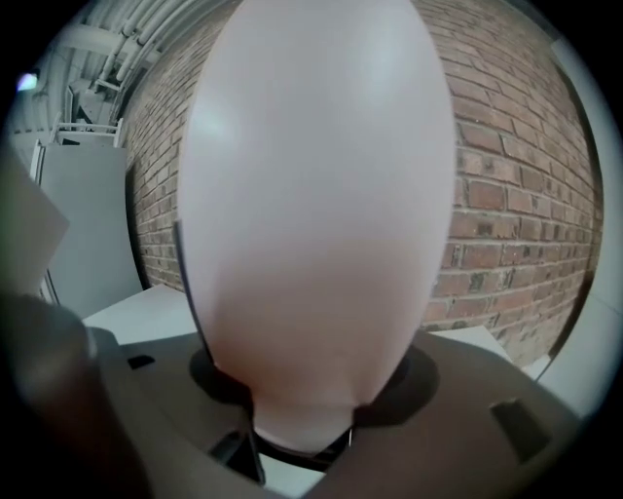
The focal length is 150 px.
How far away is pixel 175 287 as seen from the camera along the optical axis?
49.4cm

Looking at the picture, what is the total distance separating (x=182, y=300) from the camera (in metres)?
0.41

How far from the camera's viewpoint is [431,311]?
9.47 inches

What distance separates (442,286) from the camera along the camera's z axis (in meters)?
0.23
